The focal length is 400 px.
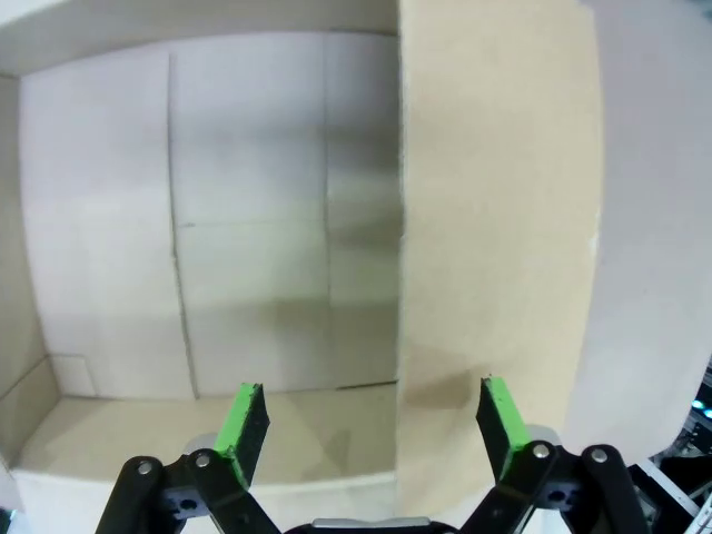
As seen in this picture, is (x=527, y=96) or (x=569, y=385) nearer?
(x=527, y=96)

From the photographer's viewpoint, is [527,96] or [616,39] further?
[616,39]

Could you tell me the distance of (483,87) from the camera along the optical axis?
12.0cm

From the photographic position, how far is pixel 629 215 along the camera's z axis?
0.993 feet

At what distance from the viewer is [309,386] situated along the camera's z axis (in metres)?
0.28

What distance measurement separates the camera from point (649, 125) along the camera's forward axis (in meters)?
0.28

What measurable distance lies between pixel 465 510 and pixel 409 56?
0.19 metres

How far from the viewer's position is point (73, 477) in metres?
0.17

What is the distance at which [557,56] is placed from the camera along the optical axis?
135 mm

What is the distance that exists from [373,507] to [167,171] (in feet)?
0.76

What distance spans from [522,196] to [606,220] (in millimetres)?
222

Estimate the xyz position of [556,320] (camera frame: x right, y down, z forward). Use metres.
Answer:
(0.092, 0.021, 0.170)

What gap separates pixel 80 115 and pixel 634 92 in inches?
17.22

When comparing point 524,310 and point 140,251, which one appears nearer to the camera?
point 524,310

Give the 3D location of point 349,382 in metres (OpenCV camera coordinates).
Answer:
(-0.005, 0.076, 0.280)

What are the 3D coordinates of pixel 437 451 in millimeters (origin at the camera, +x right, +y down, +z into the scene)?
(33, 72, 152)

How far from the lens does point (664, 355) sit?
0.36 m

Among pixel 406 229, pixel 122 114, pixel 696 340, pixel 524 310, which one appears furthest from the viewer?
pixel 696 340

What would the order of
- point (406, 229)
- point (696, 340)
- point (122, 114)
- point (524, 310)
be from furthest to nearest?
point (696, 340)
point (122, 114)
point (524, 310)
point (406, 229)

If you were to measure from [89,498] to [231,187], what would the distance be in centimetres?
21.3

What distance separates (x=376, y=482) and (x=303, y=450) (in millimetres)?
49

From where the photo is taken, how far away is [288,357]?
0.27m

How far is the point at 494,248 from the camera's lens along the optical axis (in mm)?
139
